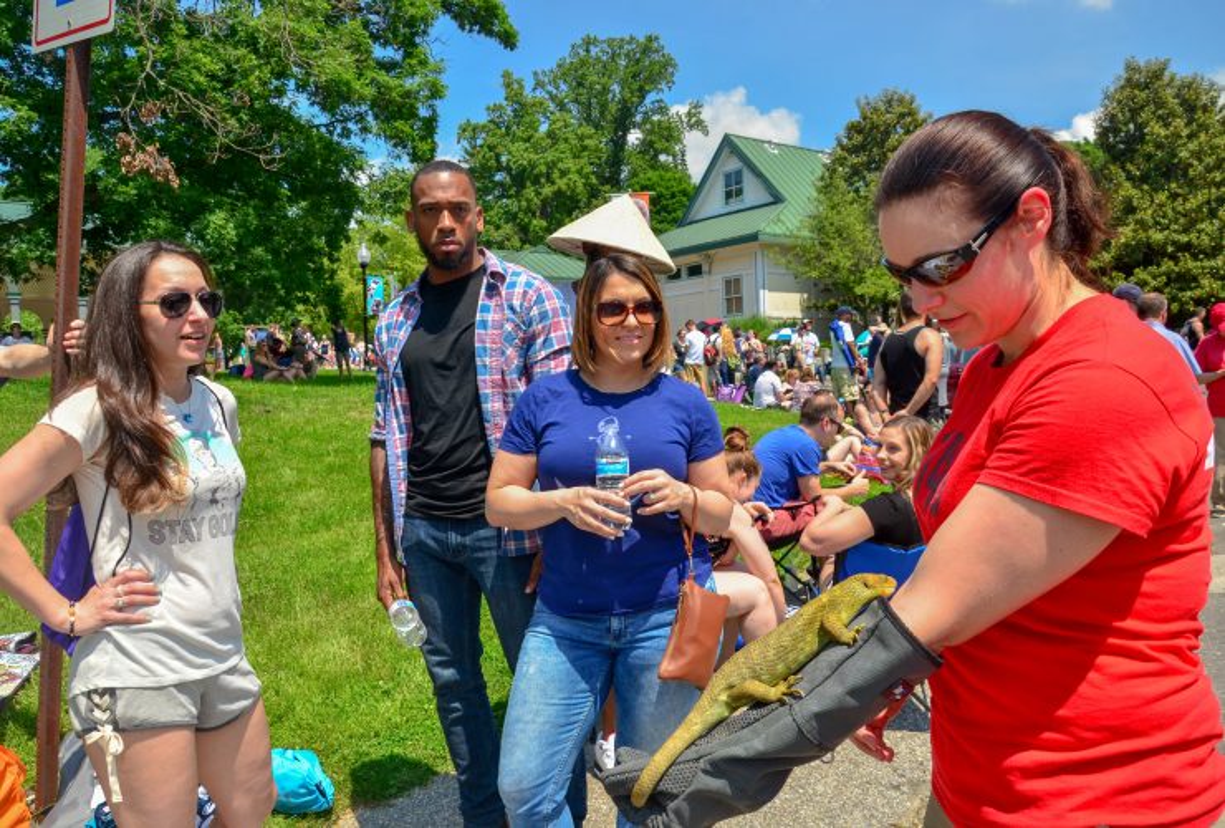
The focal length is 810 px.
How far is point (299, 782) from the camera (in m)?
3.631
